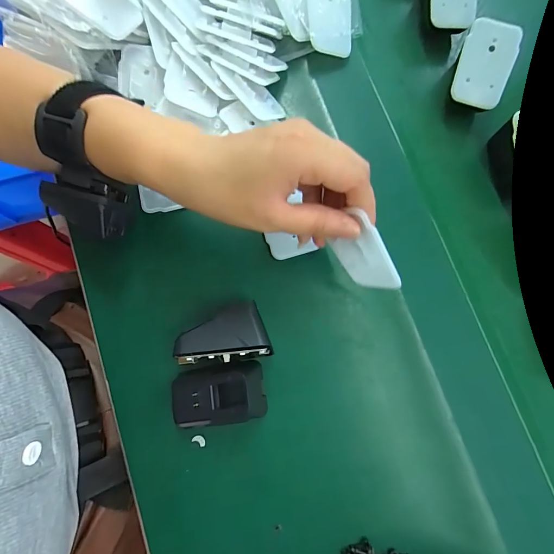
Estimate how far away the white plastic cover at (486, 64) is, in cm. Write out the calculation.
Opposite edges: (498, 20), (470, 106)
Real span ≈ 7.5 cm
Span in pixels = √((498 - 470)² + (106 - 20)²) = 90 px
Focal length ≈ 340 px
Distance from the camera = focal length · real span / span in pixels = 340 · 7.5 / 90 = 28.3 cm
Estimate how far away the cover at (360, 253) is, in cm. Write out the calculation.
Opposite edges: (347, 209), (399, 289)
Real span ≈ 6.4 cm
Span in pixels = √((399 - 347)² + (289 - 209)²) = 95 px
Distance from the camera = focal length · real span / span in pixels = 340 · 6.4 / 95 = 22.9 cm
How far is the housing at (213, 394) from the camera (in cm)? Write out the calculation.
Opposite edges: (172, 402), (263, 388)
Real span ≈ 7.0 cm
Span in pixels = √((263 - 172)² + (402 - 388)²) = 92 px
Distance from the camera = focal length · real span / span in pixels = 340 · 7.0 / 92 = 25.9 cm
